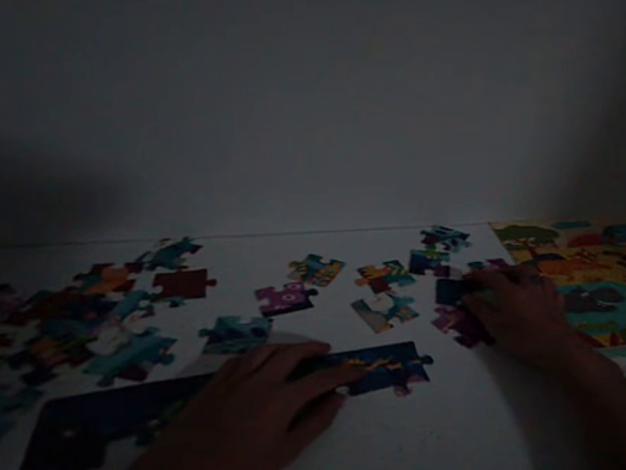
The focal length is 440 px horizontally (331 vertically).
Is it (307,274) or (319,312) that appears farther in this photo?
(307,274)

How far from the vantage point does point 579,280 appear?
1.381 feet

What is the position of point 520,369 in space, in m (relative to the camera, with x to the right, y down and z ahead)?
(0.161, 0.140, 0.317)

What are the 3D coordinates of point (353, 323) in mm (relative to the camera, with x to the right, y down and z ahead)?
(39, 107, 399)

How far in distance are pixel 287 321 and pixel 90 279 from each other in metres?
0.20

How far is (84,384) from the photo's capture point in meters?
0.37

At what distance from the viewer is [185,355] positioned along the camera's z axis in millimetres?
387

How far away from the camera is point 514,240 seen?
49.2 centimetres

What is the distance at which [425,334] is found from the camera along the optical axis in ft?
1.25

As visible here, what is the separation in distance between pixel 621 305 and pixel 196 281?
1.397 feet

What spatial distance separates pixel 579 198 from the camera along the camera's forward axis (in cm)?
51.1

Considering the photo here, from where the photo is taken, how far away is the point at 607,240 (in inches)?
19.06

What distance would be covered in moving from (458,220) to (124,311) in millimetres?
366

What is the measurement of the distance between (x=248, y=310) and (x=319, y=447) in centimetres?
16.6

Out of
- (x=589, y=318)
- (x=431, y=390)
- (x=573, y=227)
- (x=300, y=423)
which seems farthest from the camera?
(x=573, y=227)

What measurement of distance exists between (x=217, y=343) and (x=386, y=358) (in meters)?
0.14

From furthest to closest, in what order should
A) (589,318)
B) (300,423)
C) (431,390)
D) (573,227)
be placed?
(573,227), (589,318), (431,390), (300,423)

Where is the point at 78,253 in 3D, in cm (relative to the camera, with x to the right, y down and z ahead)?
(-23.1, 2.5, 51.4)

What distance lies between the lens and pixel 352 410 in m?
0.33

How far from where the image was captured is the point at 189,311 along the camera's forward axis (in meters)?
0.43

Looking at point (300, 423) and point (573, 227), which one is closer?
point (300, 423)

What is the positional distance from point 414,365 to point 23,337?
1.048ft

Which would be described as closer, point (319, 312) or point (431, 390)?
point (431, 390)
